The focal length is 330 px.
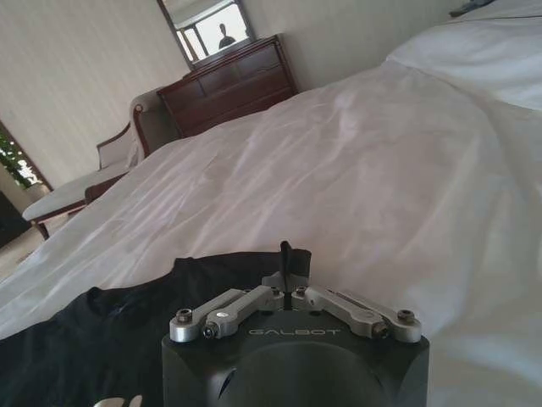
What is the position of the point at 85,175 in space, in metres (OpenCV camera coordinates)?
(-2.107, -0.363, 3.833)

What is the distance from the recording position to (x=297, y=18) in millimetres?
2971

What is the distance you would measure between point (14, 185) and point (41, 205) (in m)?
1.80

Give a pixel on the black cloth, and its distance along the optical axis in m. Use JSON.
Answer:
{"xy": [126, 331], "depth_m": 0.413}

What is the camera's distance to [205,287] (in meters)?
0.42

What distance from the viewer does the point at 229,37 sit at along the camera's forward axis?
307.8 cm

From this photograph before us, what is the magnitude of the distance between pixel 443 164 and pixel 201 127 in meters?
2.79

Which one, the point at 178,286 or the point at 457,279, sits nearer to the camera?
the point at 457,279

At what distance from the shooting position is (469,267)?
11.64 inches

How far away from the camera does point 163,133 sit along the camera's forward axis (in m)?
3.12

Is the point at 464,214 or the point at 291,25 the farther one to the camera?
the point at 291,25

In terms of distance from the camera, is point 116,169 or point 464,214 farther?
point 116,169

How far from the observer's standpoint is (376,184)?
481mm

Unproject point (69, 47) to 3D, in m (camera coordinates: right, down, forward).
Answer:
(-1.983, -1.594, 3.286)

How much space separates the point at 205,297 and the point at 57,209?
11.686ft

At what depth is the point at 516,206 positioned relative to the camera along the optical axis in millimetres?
331

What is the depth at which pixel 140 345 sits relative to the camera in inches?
14.96

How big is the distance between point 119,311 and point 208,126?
2.72 metres
